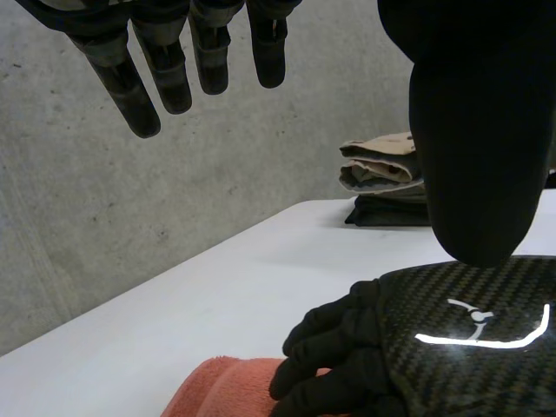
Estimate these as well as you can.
Of pixel (238, 169) and pixel (48, 176), which sits deeper in the scene? Answer in a sentence. It's pixel (238, 169).
In this image, is pixel (314, 195) over 200 centimeters away from the camera? no
Camera distance of pixel (53, 225)? Tell me briefly. Maybe 57.8 centimeters.
